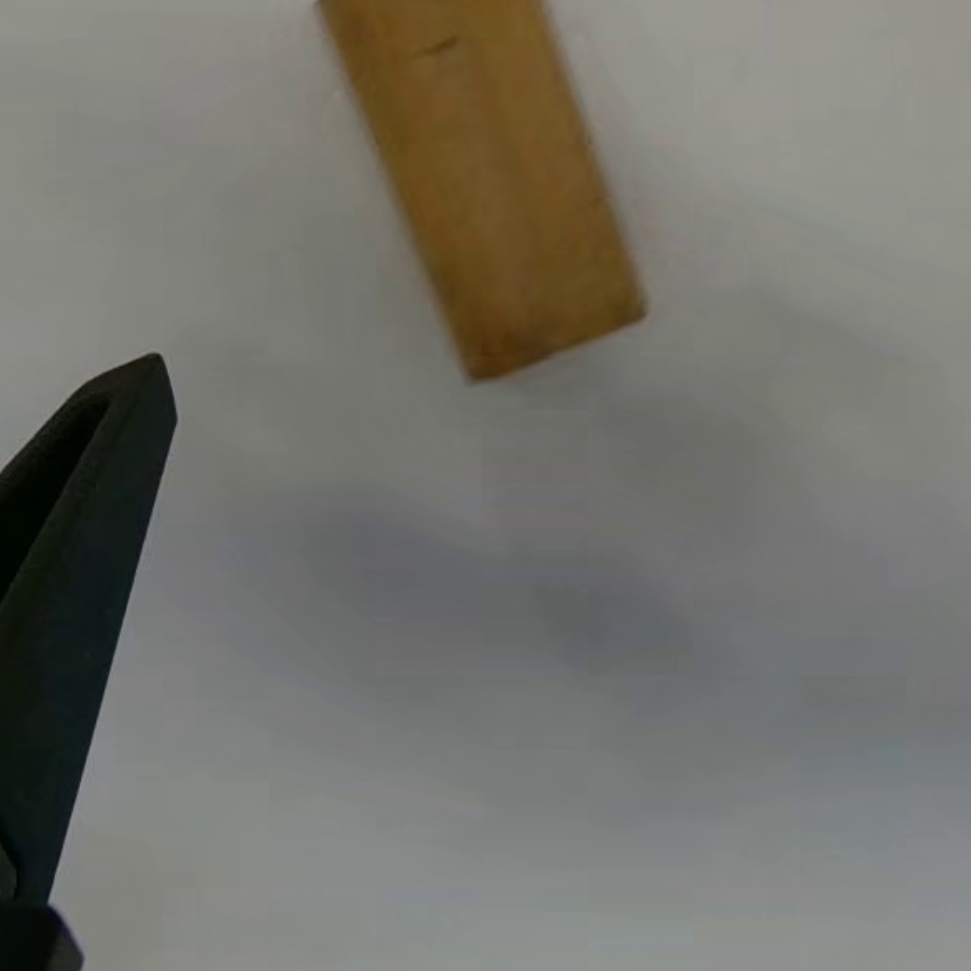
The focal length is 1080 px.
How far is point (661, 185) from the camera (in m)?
0.183
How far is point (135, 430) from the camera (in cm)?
11.5
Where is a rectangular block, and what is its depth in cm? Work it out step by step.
Location: (434, 22)
Endpoints: (395, 191), (580, 116)
Apparent size = √((580 - 395)² + (191 - 116)²) = 200 px
Real size ≈ 2.7 cm
Depth = focal length · real size / apparent size = 1080 · 2.7 / 200 = 14.6 cm
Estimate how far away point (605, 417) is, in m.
0.194
